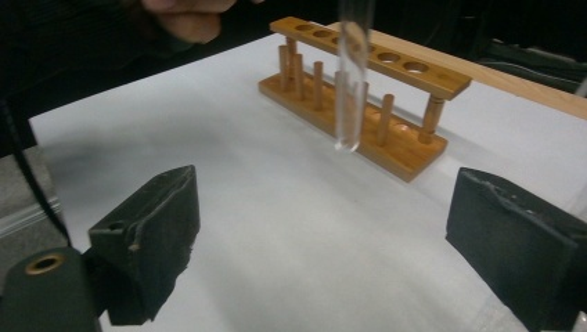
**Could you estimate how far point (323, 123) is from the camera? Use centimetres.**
34.3 cm

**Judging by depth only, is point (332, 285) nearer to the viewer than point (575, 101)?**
yep

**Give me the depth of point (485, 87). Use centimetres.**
40.5 cm

